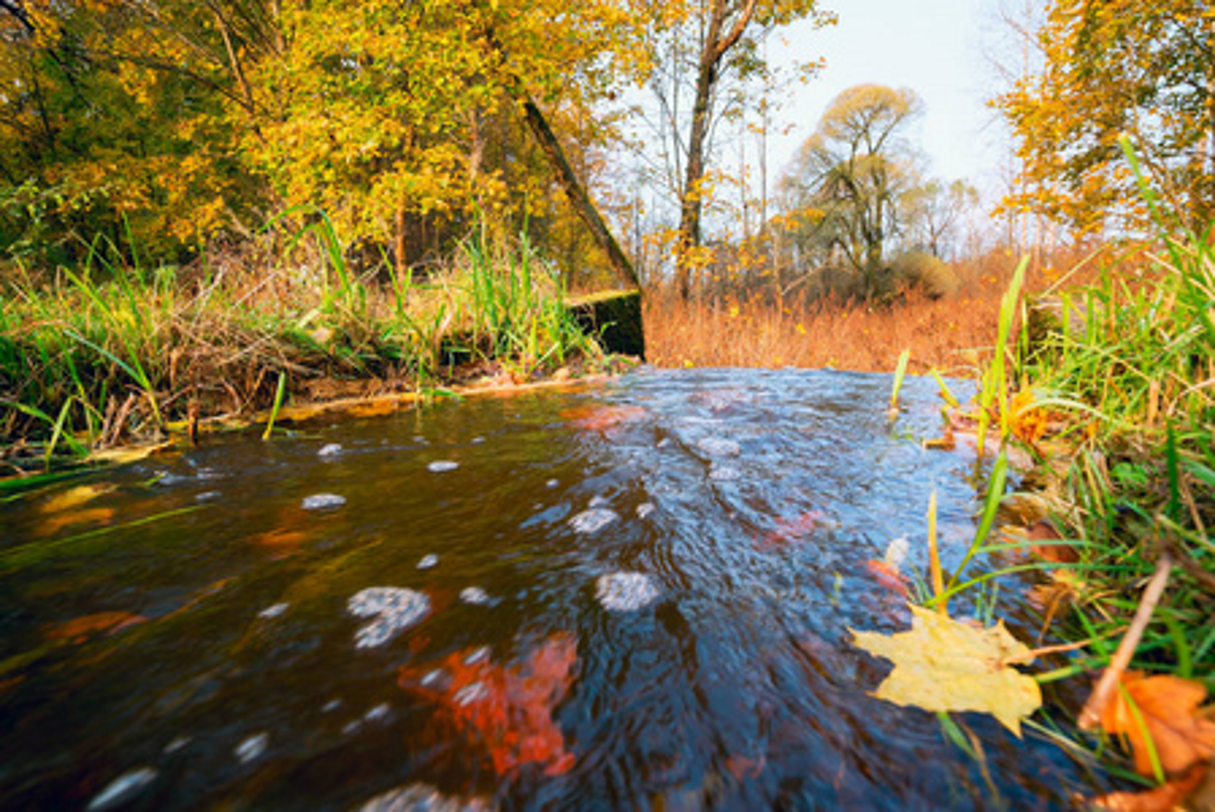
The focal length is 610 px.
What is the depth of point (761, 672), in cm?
42.4
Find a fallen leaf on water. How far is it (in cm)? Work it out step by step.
Pixel: (956, 669)
Opposite edges: (853, 637), (1040, 694)
Size in pixels = √((1040 − 853)² + (694 − 637)²) = 195 px
Physical size ≈ 13.5 cm
Depth = focal length × physical size ÷ size in pixels = 610 × 13.5 ÷ 195 = 42.2 cm
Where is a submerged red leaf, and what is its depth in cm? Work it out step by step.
Pixel: (504, 702)
Opposite edges: (399, 672), (564, 737)
Size in pixels = √((564 − 399)² + (737 − 672)²) = 177 px
Physical size ≈ 12.0 cm
Depth = focal length × physical size ÷ size in pixels = 610 × 12.0 ÷ 177 = 41.4 cm
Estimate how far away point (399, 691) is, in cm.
41.8
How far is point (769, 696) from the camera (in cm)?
40.5
